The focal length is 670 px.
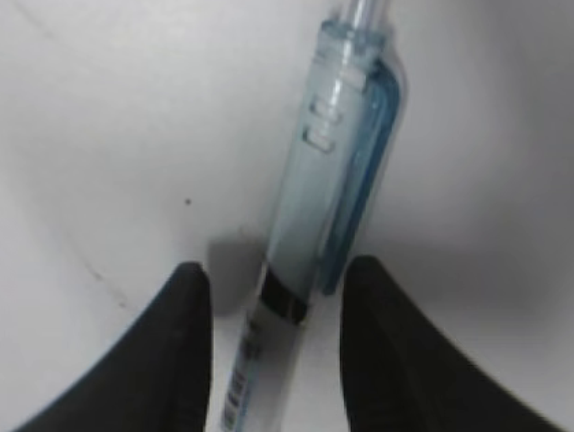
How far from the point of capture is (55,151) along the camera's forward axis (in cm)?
11.7

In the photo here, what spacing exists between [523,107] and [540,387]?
0.182 feet

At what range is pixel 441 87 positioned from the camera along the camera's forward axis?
0.108m

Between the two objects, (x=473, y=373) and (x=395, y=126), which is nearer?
(x=473, y=373)

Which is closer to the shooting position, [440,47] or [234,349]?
[440,47]

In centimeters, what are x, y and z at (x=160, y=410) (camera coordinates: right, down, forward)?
(-1.5, 2.3, 8.1)

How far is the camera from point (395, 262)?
0.122 m

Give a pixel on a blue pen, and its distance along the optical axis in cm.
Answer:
(314, 237), 11.1 cm

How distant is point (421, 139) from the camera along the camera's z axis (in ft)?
0.368

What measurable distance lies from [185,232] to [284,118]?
0.028 metres

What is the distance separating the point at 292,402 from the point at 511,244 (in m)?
0.052

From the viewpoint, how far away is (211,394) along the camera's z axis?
13.6 centimetres

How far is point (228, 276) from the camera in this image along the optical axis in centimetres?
12.5

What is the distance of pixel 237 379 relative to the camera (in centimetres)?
12.5

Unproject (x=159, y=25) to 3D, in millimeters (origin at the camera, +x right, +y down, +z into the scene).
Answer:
(-21, -31, 107)

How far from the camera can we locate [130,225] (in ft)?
0.400

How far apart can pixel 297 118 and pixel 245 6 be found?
2.0 centimetres

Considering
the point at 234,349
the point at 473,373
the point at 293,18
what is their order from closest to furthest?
the point at 473,373 < the point at 293,18 < the point at 234,349
